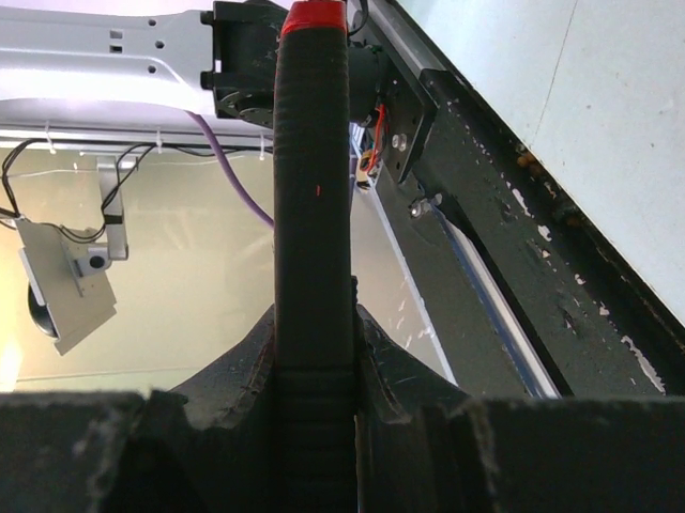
Q1. How much farther from the camera is the spot at pixel (565, 243) than the spot at pixel (291, 478) (cm)?
A1. 12.7

Q2. Between the spot at pixel (522, 383) and the spot at pixel (284, 211), which is nearer the lens?
A2. spot at pixel (284, 211)

Q3. Does the gap between the lens and the spot at pixel (472, 53) exceed 20 centimetres? Yes or no?
A3. Yes.

Q4. please estimate depth for the spot at pixel (193, 326)
Give it in cm.
A4. 110.3

Q5. Please tell me the depth of the spot at pixel (515, 253) as seen from the camera. Give it in cm.
A5. 25.0

Q6. How far is the spot at pixel (193, 326) from the spot at pixel (515, 253) (cm)?
A6. 98.3

Q7. Not the pixel distance, the real one: how far is the spot at pixel (284, 211) from the spot at pixel (291, 478) (cm)?
A7. 5.6

